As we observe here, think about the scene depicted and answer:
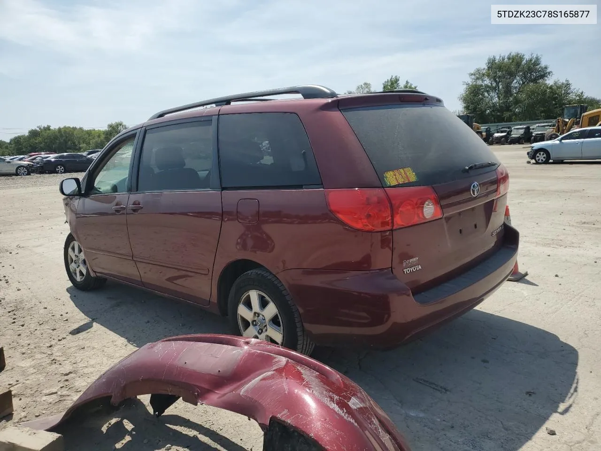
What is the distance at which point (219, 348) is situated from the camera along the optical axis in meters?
2.05

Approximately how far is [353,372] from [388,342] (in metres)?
0.65

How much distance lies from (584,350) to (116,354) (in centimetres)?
354

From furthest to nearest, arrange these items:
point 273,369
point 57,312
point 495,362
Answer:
point 57,312, point 495,362, point 273,369

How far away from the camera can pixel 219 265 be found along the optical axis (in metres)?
3.41

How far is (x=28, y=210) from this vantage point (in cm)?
1308

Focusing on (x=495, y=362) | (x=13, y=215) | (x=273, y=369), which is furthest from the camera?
(x=13, y=215)

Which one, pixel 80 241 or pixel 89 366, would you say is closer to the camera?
pixel 89 366

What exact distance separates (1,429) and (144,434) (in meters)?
0.90

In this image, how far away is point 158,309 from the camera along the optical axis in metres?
4.66

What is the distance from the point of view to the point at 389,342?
270 cm

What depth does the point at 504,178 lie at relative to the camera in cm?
356

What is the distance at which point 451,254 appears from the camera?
9.76 ft

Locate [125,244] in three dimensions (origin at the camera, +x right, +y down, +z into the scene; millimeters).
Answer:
(-1638, 178, 4340)

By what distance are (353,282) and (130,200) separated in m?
2.47

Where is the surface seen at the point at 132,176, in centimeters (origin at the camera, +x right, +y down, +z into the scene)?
(-155, -45, 427)

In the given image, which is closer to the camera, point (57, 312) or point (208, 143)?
point (208, 143)

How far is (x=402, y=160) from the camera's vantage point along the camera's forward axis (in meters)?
2.81

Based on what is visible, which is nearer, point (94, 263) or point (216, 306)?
point (216, 306)

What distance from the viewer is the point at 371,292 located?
262 centimetres

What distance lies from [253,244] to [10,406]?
179 centimetres

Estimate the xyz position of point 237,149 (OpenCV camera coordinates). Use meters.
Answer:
(-0.46, -0.55, 3.39)

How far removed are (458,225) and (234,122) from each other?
1757mm
